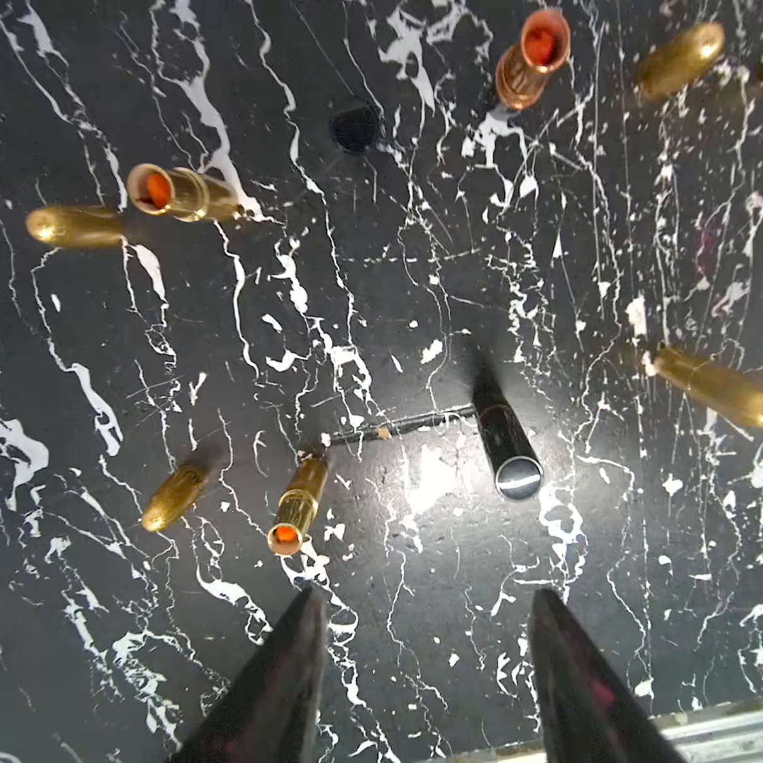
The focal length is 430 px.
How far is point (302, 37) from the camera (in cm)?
19.0
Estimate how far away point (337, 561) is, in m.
0.268
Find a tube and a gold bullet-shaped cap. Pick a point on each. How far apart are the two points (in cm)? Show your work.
Tube: at (303, 494), depth ≈ 21.6 cm
Gold bullet-shaped cap: at (61, 226), depth ≈ 18.0 cm
Difference in the image plane ≈ 14.7 cm
Depth difference = 21.6 - 18.0 = 3.6 cm
Total distance = sqrt(difference in the image plane^2 + depth difference^2) = sqrt(14.7^2 + 3.6^2) = 15.1 cm
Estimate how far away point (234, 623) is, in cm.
27.9
